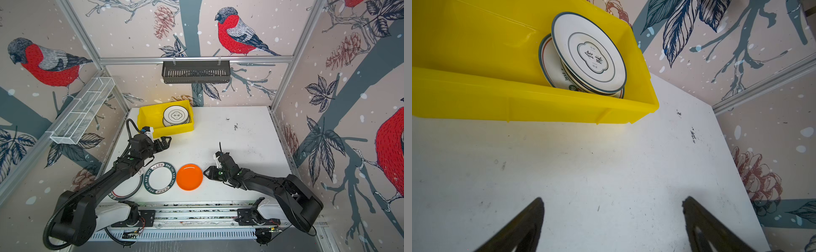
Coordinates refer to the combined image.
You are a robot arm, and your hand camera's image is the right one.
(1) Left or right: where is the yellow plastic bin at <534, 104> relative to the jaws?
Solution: Left.
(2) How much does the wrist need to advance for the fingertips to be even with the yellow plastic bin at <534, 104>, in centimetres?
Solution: Around 11.9 centimetres.
